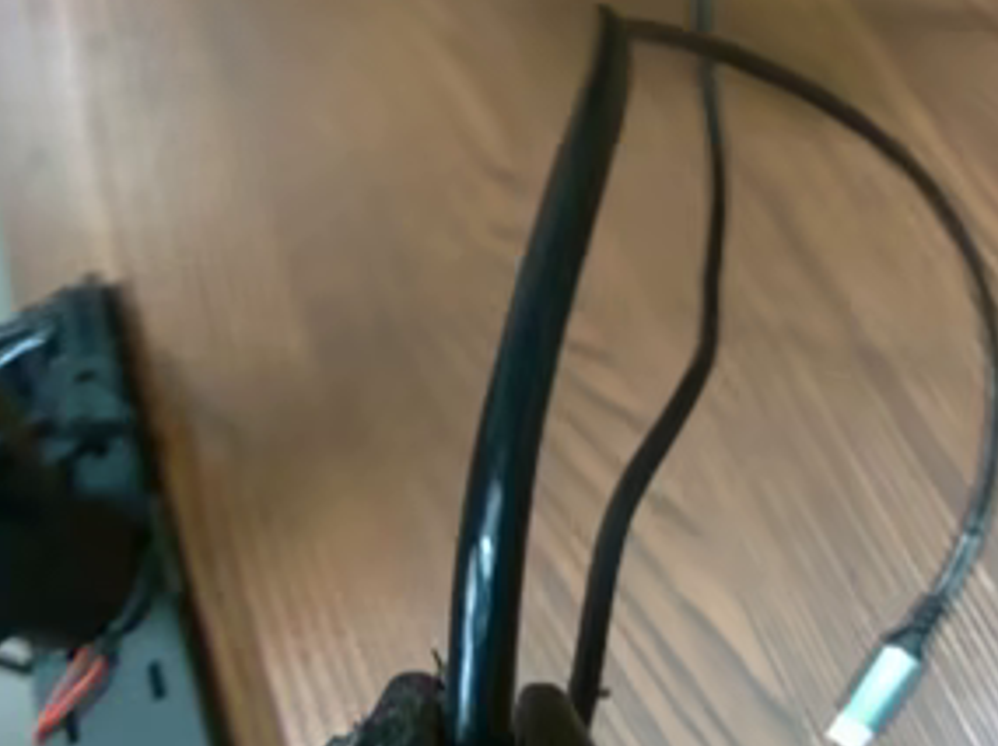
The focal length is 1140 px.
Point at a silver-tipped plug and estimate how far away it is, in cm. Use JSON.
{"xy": [884, 688], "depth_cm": 38.5}
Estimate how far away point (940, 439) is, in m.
0.41
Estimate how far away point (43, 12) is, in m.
0.67
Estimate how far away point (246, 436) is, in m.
0.51
